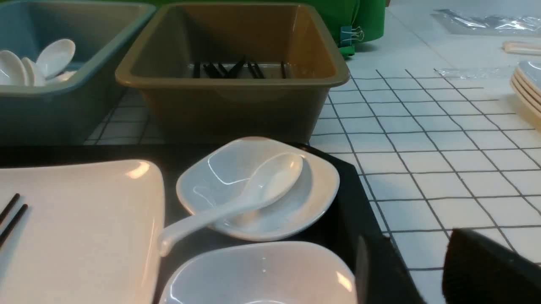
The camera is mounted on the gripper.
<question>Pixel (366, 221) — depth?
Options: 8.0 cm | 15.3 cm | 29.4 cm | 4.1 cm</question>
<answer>29.4 cm</answer>
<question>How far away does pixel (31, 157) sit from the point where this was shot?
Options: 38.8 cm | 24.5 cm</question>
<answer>38.8 cm</answer>
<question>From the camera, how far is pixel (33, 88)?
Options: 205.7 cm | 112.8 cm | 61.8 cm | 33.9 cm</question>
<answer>33.9 cm</answer>
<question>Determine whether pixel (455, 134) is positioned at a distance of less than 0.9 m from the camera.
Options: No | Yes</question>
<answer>Yes</answer>
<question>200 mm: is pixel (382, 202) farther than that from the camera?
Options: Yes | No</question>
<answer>Yes</answer>
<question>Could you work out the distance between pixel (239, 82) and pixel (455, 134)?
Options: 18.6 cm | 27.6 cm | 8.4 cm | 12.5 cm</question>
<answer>27.6 cm</answer>
